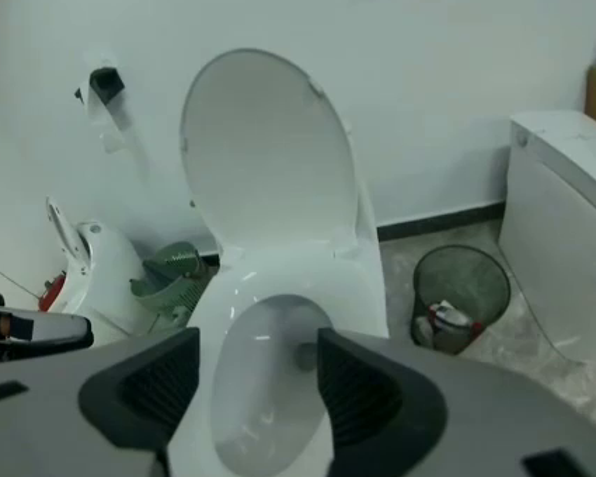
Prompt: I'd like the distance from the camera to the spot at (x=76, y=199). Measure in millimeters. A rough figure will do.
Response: ~916 millimeters

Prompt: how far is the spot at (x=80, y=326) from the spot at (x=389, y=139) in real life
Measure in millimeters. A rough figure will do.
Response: ~877 millimeters

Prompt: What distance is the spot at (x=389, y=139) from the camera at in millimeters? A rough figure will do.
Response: ~688 millimeters

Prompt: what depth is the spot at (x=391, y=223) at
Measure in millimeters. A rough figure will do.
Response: ~910 millimeters

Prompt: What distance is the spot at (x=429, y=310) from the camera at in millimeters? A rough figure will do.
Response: ~604 millimeters

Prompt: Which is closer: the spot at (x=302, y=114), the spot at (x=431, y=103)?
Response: The spot at (x=302, y=114)

